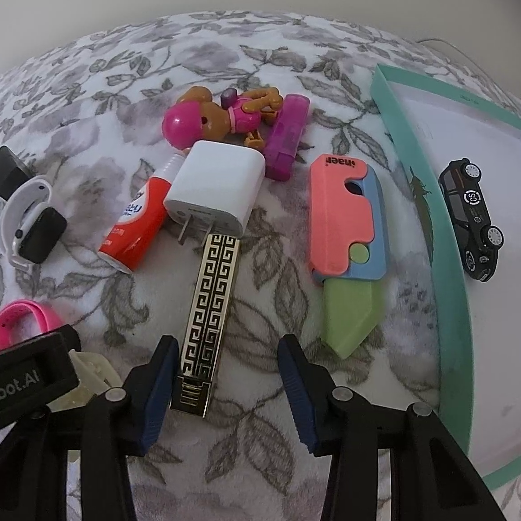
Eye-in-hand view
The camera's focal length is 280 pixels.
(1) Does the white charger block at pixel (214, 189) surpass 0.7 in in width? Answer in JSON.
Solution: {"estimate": true}
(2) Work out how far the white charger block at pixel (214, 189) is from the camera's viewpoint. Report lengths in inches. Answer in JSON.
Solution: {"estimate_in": 5.0}
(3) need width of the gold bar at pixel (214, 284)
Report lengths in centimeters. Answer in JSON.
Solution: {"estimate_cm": 1.5}
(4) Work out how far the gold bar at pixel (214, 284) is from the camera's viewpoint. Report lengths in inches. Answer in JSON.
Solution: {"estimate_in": 4.6}
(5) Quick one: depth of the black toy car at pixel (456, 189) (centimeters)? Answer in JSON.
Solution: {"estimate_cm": 11.0}
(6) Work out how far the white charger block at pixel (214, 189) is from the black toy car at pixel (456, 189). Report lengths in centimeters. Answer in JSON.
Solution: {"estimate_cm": 13.6}
